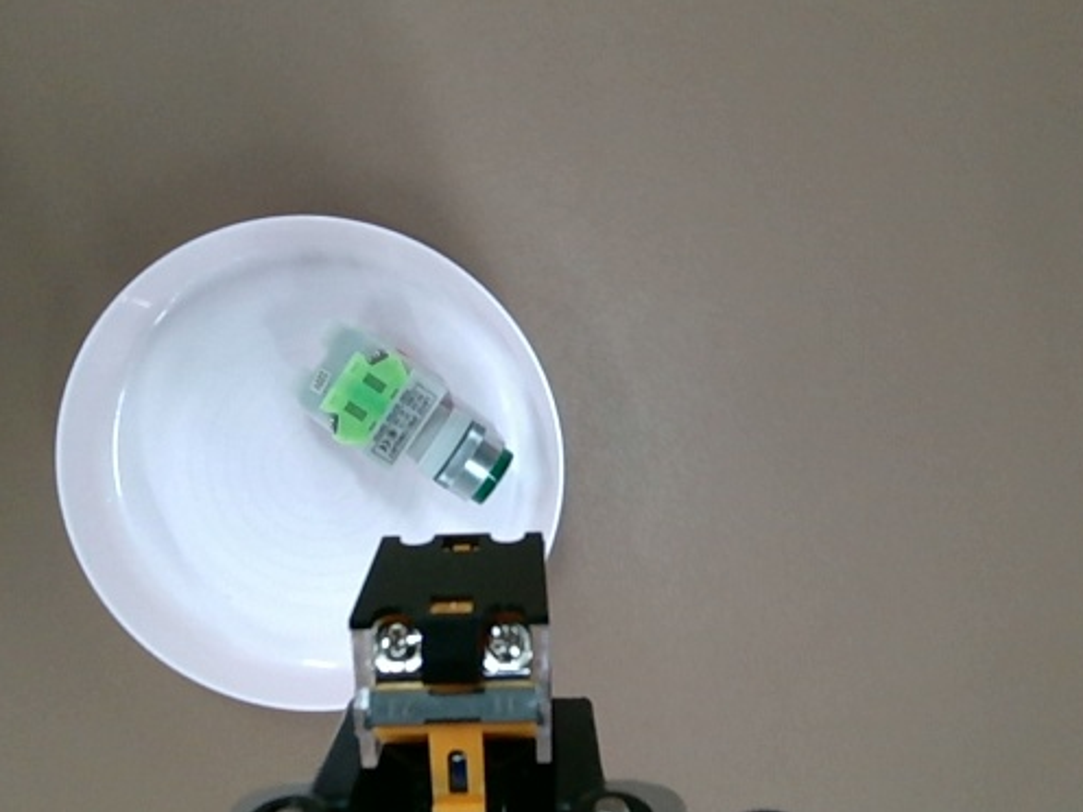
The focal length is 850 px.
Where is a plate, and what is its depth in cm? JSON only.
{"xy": [225, 529], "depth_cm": 32.6}
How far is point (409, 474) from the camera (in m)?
0.326
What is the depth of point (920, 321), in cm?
33.1
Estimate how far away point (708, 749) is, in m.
0.351
